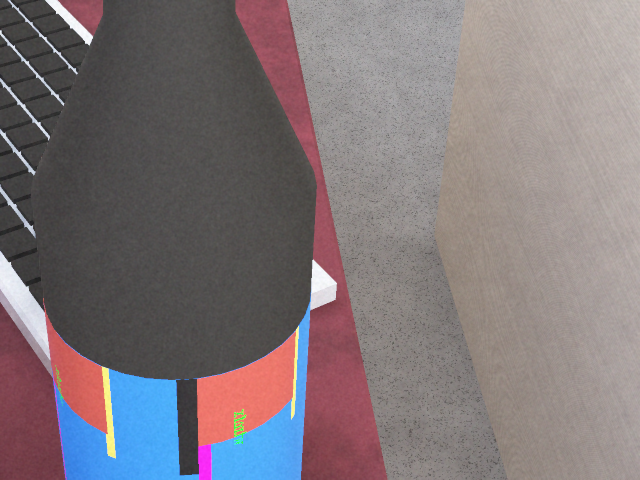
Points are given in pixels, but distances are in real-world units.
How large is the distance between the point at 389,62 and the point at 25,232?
5.201 ft

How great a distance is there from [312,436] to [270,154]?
227 millimetres

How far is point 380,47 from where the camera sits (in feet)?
7.09

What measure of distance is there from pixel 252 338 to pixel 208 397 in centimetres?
2.1

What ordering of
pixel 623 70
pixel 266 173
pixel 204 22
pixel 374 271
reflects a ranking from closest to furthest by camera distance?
pixel 204 22
pixel 266 173
pixel 623 70
pixel 374 271

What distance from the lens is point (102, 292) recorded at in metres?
0.32

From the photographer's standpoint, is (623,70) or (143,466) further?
(623,70)

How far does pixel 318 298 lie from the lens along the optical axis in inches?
22.67

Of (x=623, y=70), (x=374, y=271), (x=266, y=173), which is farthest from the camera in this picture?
(x=374, y=271)

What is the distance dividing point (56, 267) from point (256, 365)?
5.9 centimetres

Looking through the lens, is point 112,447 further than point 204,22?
Yes

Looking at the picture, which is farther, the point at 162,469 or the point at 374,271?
the point at 374,271

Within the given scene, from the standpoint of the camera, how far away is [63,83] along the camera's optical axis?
2.242 feet

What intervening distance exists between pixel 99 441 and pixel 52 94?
356 mm

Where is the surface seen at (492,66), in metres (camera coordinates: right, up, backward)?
(0.194, 0.195, -1.436)

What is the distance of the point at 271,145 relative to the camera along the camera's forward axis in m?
0.32

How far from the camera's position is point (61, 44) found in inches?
28.09

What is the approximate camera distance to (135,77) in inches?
11.83

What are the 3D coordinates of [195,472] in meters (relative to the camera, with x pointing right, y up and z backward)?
(-0.035, -0.066, -0.361)

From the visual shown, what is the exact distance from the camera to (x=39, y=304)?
1.816ft

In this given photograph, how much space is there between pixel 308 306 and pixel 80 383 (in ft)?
0.22

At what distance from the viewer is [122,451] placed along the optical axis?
358mm

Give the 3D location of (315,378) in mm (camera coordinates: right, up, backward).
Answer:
(-2, -59, -547)
